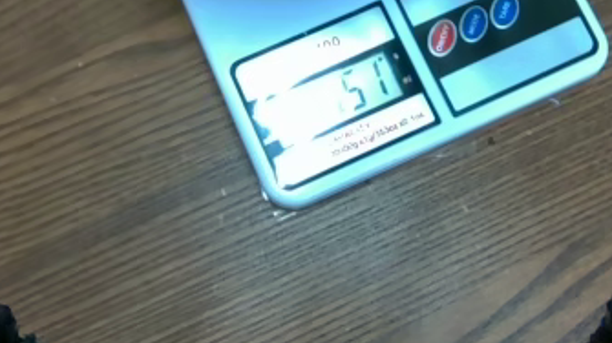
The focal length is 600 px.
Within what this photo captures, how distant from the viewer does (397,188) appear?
0.241 m

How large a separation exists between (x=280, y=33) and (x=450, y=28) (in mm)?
69

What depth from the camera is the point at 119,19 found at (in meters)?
0.263

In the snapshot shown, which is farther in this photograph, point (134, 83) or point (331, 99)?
point (134, 83)

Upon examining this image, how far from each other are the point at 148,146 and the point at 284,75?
6.5 cm

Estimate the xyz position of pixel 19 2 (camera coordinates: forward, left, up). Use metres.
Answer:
(0.268, 0.131, 0.077)

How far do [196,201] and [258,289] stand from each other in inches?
1.71

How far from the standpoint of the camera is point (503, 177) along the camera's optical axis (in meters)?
0.241

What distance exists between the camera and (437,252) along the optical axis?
235 millimetres

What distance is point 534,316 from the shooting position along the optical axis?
22.9 cm

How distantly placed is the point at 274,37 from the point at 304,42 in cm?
1.2

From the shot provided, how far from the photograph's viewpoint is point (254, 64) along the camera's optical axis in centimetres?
23.5

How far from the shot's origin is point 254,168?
0.757 feet

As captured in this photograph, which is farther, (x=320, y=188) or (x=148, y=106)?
(x=148, y=106)

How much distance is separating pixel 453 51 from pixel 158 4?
0.132 metres

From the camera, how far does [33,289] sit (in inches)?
9.44

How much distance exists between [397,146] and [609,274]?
0.096 metres

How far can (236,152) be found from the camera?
24.8 cm

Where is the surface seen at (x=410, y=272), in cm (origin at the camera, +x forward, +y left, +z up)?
(23.4, -4.1, -3.9)

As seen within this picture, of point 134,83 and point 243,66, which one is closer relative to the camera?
point 243,66

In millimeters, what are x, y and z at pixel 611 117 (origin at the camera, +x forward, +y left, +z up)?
(244, -127, 23)
